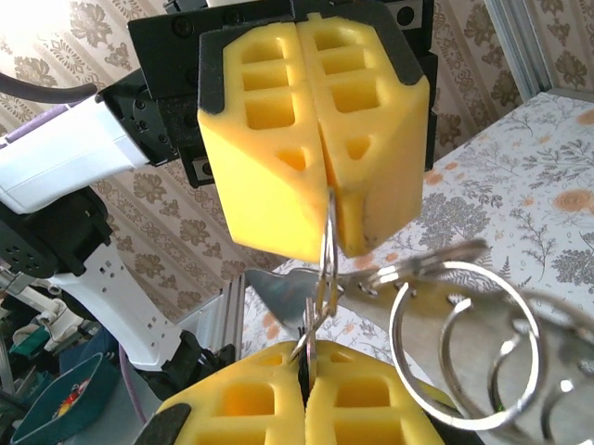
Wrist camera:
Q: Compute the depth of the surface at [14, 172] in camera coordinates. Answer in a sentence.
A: The z-distance from the camera to the surface at [14, 172] is 30.0 cm.
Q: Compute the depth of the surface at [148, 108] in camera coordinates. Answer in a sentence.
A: The z-distance from the camera to the surface at [148, 108] is 21.6 cm.
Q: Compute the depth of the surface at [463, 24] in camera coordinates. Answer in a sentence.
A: The z-distance from the camera to the surface at [463, 24] is 65.9 cm.
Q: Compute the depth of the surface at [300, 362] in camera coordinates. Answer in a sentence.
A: The z-distance from the camera to the surface at [300, 362] is 7.9 cm.
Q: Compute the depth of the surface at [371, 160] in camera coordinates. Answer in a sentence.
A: The z-distance from the camera to the surface at [371, 160] is 6.5 cm.
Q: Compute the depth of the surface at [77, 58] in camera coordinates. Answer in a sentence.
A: The z-distance from the camera to the surface at [77, 58] is 63.4 cm.
